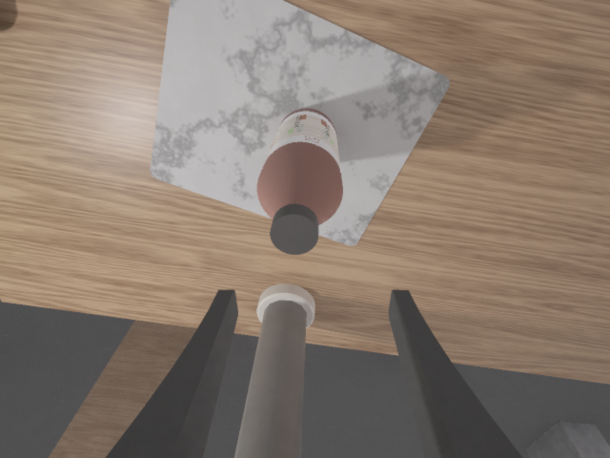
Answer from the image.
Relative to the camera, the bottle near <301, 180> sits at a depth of twenty-one centimetres.
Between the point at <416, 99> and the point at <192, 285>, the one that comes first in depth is the point at <416, 99>.
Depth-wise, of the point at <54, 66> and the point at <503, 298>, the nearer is the point at <54, 66>.
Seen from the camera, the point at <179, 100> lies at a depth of thirty-four centimetres.
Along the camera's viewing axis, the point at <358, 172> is thirty-eight centimetres out.
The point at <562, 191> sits thirty-eight centimetres from the camera.
